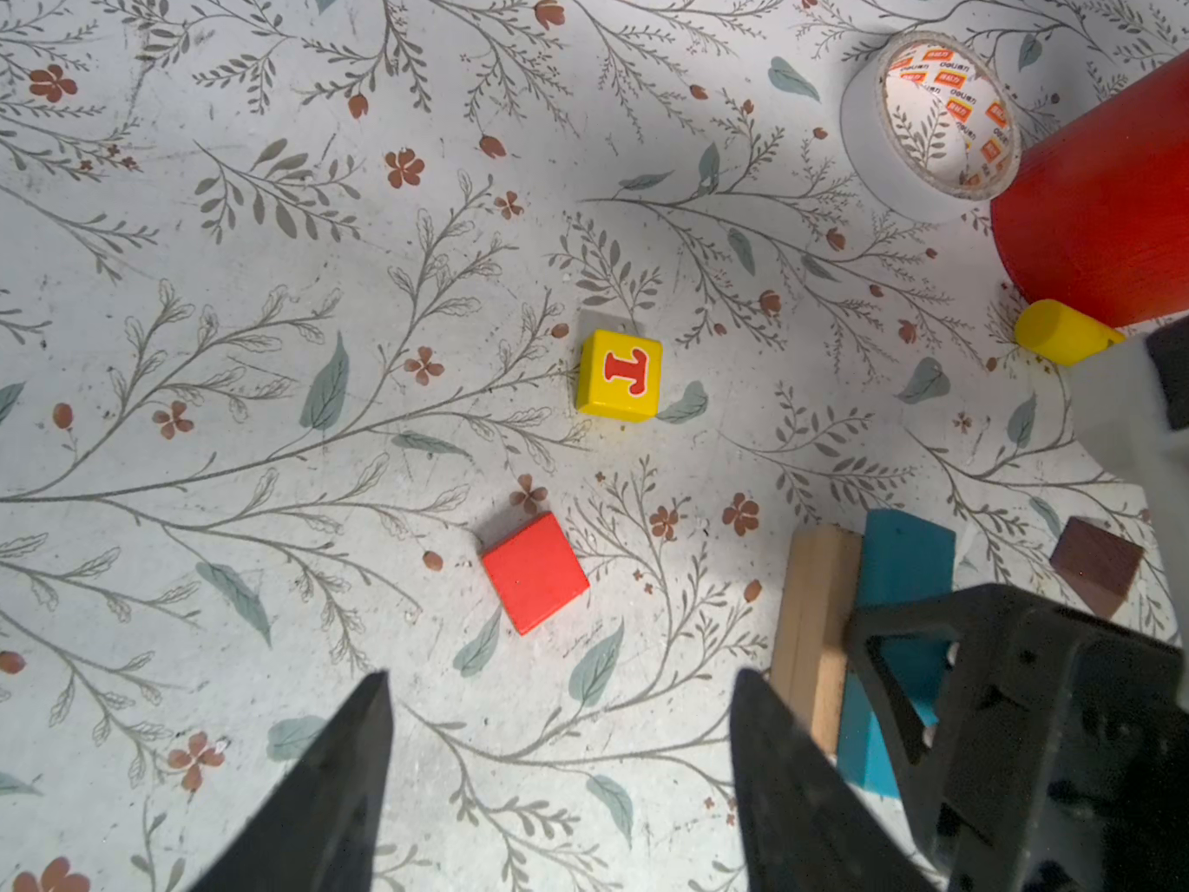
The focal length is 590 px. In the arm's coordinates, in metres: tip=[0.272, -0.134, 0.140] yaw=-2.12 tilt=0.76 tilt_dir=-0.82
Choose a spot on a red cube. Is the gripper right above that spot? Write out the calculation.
Red cube: pixel (535, 571)
Going straight down, the gripper lands at: (467, 613)
Offset right in the image ≈ 0.022 m
Offset up in the image ≈ 0.014 m
Image right, in the arm's axes = (cos(yaw), sin(yaw)) = (cos(-2.12), sin(-2.12)) = (-0.522, -0.853)
Image up, in the arm's axes = (-sin(yaw), cos(yaw)) = (0.853, -0.522)
Move = offset right · image right + offset up · image up = 0.022 · (-0.522, -0.853) + 0.014 · (0.853, -0.522) = (0.000, -0.026) m
Goal = tip + move = (0.272, -0.134) + (0.000, -0.026) = (0.272, -0.160) m
Distance to move = √(0.000² + (-0.026)²) = 0.026 m
Lined up (within 0.02 m)? 0.026 ≥ 0.02, so no
